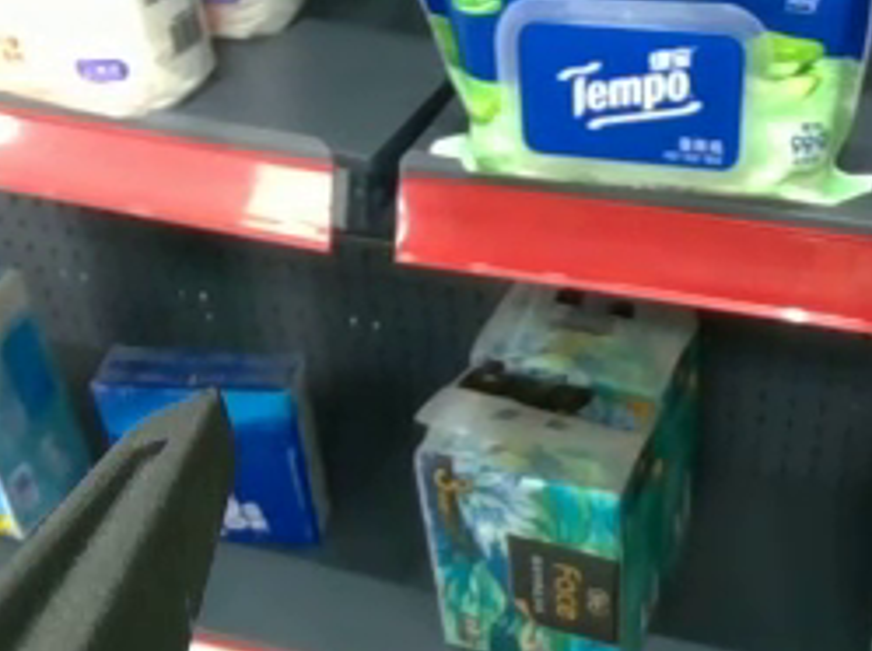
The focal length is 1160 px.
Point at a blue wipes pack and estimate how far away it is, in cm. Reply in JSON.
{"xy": [656, 68], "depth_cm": 47.3}
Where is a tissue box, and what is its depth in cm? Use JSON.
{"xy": [541, 477], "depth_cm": 67.6}
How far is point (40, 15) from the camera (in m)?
0.526
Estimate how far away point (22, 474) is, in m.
0.838
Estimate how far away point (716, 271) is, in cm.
50.5
